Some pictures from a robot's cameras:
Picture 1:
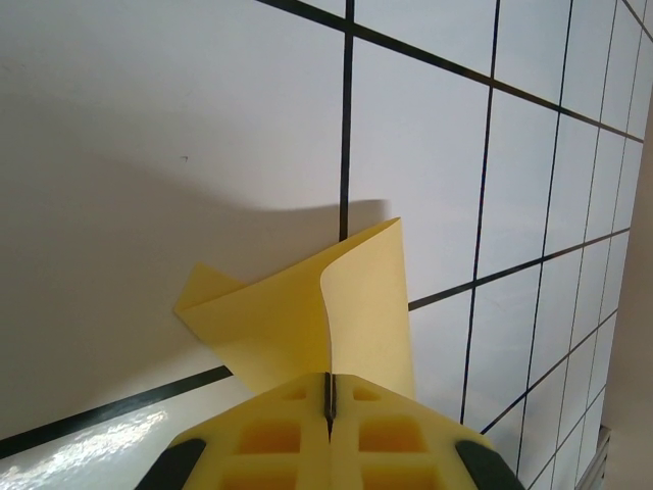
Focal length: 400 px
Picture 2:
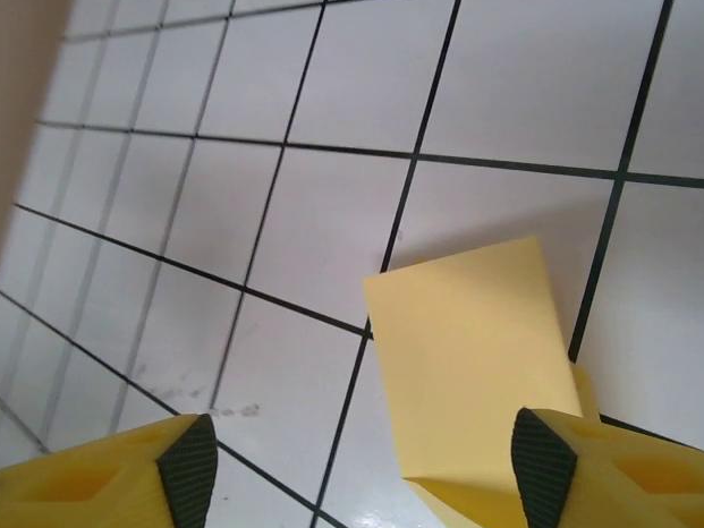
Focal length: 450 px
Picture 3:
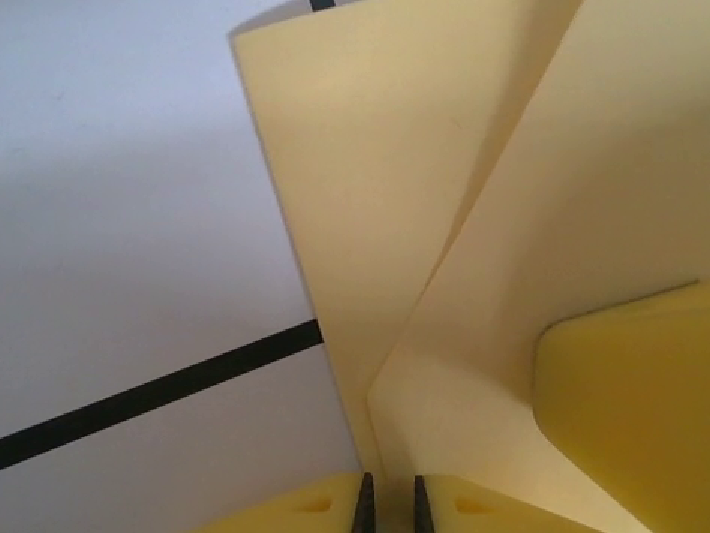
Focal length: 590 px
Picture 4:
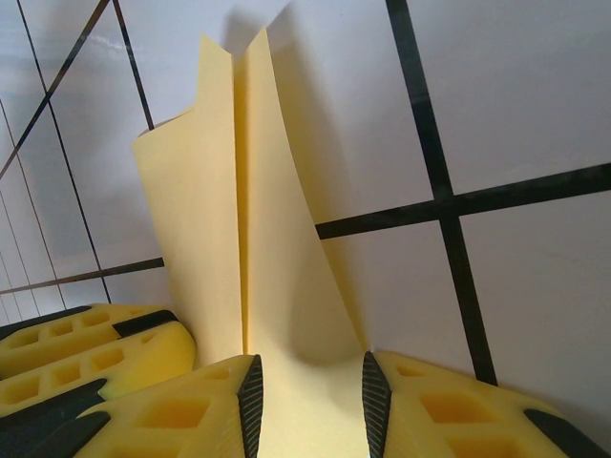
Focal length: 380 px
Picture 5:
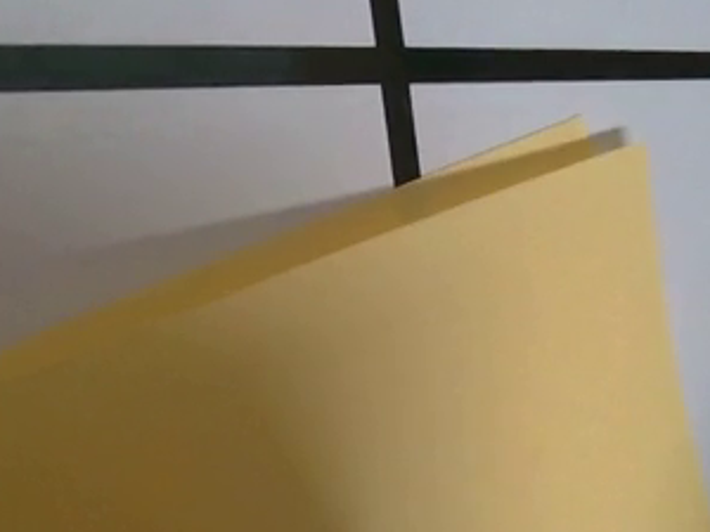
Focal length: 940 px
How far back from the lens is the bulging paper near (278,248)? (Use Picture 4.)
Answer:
~10.4 centimeters
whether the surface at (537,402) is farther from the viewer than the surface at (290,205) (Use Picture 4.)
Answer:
nope
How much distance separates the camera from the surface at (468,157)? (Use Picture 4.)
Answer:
~6.7 centimeters
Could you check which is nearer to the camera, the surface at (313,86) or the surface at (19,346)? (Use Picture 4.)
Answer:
the surface at (313,86)
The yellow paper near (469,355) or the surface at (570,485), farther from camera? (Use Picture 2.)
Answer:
the yellow paper near (469,355)
